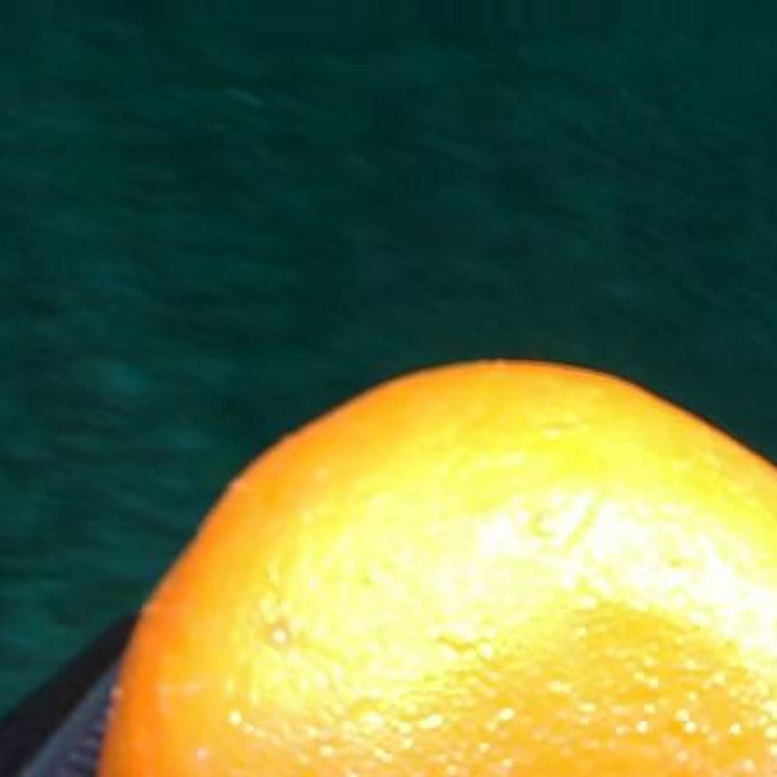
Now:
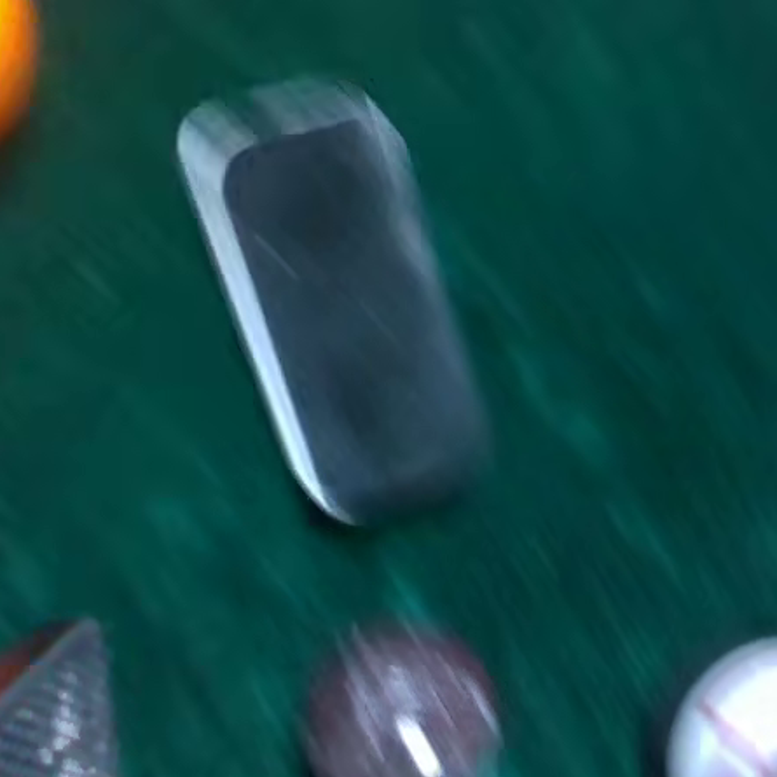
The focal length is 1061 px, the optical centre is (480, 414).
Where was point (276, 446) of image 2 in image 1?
out of view
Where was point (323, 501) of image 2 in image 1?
out of view
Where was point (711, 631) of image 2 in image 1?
out of view
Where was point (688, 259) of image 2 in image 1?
out of view
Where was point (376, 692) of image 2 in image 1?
out of view
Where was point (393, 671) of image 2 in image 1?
out of view
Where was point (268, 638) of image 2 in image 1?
out of view
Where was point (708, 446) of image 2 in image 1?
out of view
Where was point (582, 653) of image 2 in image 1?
out of view
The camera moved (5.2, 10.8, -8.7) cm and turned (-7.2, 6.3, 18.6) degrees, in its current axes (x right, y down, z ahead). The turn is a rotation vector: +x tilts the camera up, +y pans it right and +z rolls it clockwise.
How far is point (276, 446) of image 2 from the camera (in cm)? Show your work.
Match in image 1: out of view, so can't triangulate
Depth: about 33.5 cm
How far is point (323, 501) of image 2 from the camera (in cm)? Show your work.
Match in image 1: out of view, so can't triangulate
Depth: about 32.9 cm
